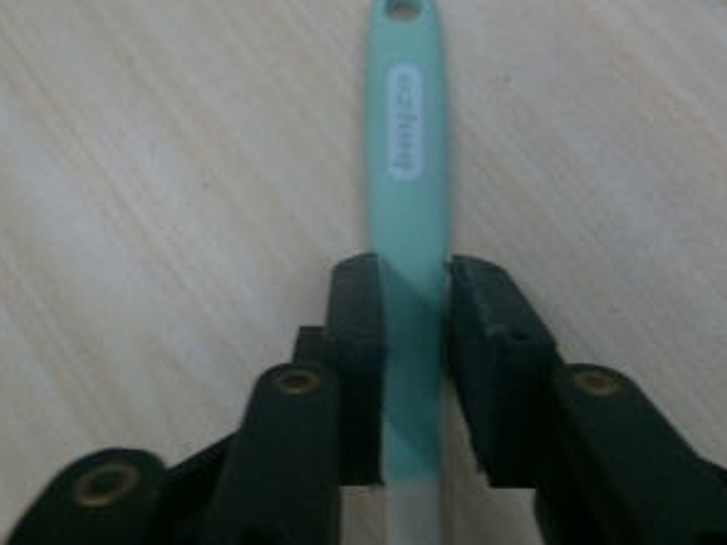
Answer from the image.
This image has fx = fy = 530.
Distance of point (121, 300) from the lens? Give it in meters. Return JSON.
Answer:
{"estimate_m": 0.120}
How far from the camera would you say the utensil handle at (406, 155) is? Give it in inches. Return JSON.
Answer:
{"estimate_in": 4.2}
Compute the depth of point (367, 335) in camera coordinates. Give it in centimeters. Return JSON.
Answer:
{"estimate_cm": 7.3}
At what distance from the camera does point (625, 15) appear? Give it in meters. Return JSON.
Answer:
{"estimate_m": 0.116}
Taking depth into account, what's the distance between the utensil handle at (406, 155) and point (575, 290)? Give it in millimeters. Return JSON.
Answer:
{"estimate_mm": 46}
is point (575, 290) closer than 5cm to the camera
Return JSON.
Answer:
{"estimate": false}
